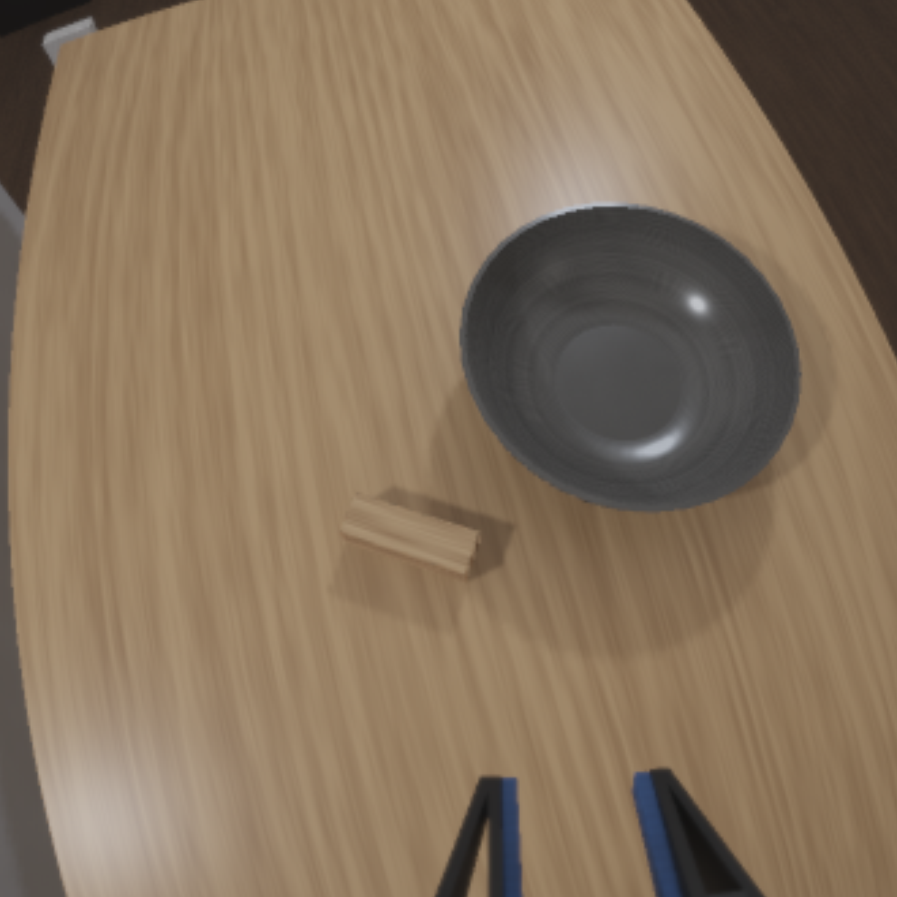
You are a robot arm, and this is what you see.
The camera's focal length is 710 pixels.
- How far is the bowl located at (629, 357) from my fingertips?
(A) 0.326 meters (B) 1.229 meters (C) 0.633 meters (D) 0.168 meters
- A
- In tool terms, how much left/right and up/down until the tool tip points at pixel (91, 887)?
(A) 0.226 meters right, then 0.230 meters up (B) 0.226 meters left, then 0.230 meters up (C) 0.226 meters right, then 0.230 meters down (D) 0.226 meters left, then 0.230 meters down
- D
- How far should the end effector advance along its axis to be level with the block located at (411, 536)?
(A) 0.117 meters (B) 0.083 meters (C) 0.235 meters (D) 0.166 meters
- C
- How far does the TCP still need to travel forward to reach the level of pixel (91, 887)?
(A) 0.229 meters (B) 0.133 meters
- B
- Q: lateral offset of the block located at (411, 536) from the end effector's fingertips.
(A) 0.050 meters right (B) 0.050 meters left
- B
